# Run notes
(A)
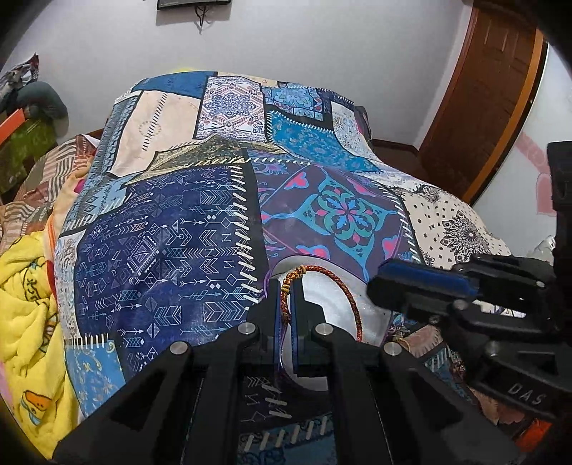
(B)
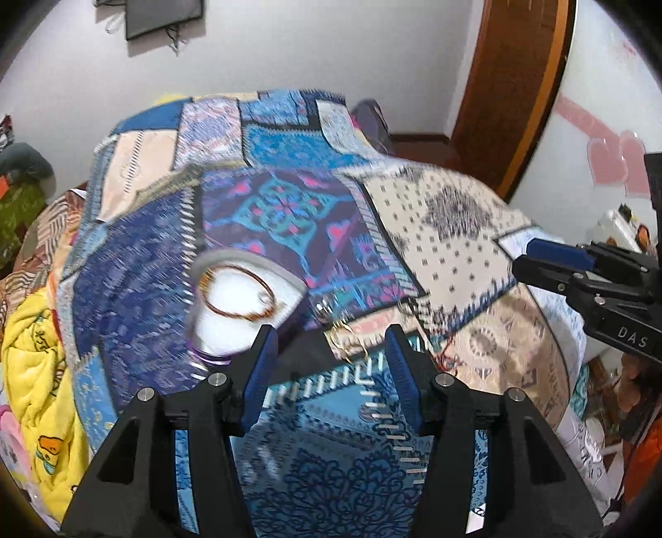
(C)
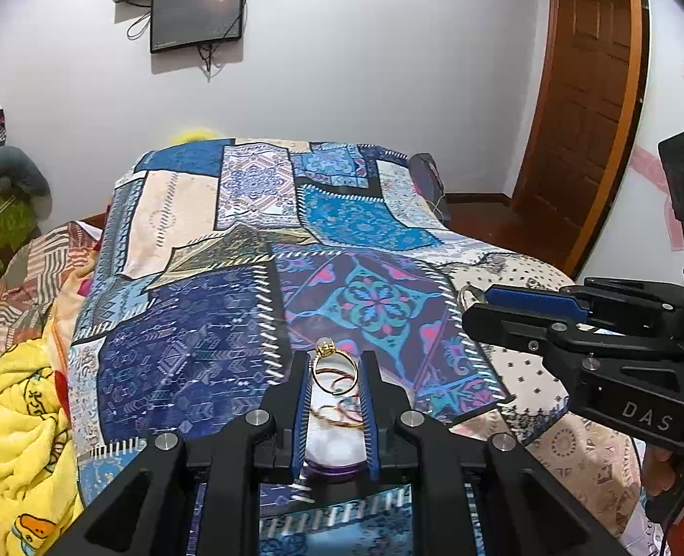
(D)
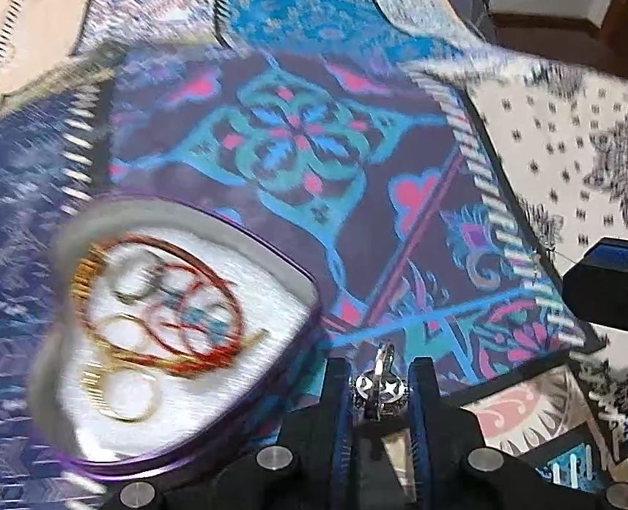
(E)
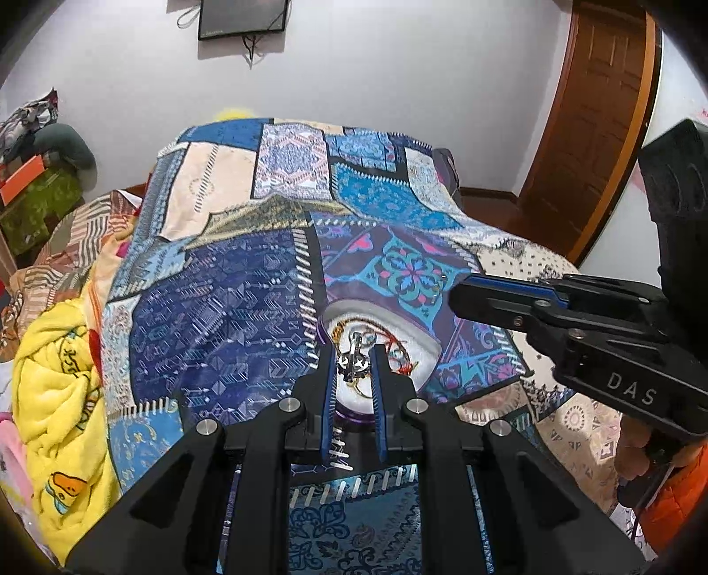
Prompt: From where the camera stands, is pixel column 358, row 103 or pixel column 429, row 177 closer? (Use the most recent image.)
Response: Pixel column 429, row 177, by the look of it.

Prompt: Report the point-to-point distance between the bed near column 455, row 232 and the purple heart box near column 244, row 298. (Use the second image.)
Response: Around 24.1 cm, point to point.

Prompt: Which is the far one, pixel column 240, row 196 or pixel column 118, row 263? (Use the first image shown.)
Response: I think pixel column 240, row 196.

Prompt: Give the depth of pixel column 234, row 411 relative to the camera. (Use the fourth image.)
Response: It's about 12.5 cm away.

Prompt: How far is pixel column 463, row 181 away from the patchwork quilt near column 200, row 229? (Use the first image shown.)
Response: I get 203.5 cm.

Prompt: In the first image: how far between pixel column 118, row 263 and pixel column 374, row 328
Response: About 22.6 cm, straight-line.

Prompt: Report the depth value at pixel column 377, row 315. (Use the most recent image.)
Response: Looks like 22.2 cm.

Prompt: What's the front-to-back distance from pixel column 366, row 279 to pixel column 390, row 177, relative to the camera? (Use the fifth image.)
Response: Pixel column 390, row 177 is 39.2 cm farther back.

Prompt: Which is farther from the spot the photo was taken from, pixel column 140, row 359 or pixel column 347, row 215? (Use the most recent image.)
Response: Pixel column 347, row 215, by depth.

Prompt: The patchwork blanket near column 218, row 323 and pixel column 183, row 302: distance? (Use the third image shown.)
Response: About 5.2 cm.

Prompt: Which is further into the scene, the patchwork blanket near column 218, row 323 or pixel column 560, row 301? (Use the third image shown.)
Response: The patchwork blanket near column 218, row 323 is farther.

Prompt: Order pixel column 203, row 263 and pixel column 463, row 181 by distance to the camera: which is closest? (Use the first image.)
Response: Pixel column 203, row 263 is closer to the camera.

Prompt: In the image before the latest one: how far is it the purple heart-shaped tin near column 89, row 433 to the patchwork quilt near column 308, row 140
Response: I'd say 15.7 cm.

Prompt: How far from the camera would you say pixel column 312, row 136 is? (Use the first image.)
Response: 55.8 cm or so.

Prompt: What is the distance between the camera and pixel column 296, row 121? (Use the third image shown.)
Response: Its depth is about 131.0 cm.

